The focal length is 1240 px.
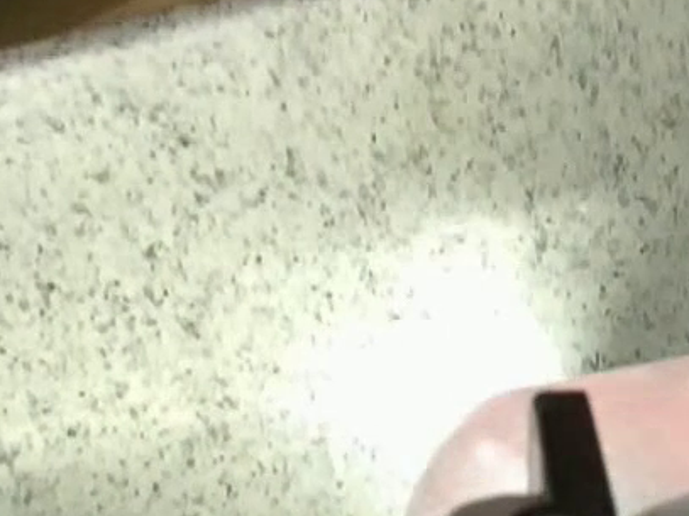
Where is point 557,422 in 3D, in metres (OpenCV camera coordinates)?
(0.027, 0.021, 0.155)

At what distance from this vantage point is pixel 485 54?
0.536 metres

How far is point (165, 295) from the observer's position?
1.901 feet

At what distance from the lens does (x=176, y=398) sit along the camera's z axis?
59.8 cm

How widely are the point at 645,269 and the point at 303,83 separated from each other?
0.588ft

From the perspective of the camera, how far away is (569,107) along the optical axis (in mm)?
545

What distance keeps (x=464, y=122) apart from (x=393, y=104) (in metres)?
0.032

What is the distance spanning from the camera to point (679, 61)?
535mm

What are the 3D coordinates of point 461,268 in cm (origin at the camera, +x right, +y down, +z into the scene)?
(5.5, 0.5, 57.5)

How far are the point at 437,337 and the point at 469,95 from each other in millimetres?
117

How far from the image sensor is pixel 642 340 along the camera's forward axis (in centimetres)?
58.7

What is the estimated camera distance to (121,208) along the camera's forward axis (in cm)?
56.4

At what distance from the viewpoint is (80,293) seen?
579 mm

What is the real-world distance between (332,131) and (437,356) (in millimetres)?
120

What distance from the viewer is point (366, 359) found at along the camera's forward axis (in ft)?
1.940

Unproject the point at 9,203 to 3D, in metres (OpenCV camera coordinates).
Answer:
(-0.143, -0.022, 0.562)

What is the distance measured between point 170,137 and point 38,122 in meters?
0.054

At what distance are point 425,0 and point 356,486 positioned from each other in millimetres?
239
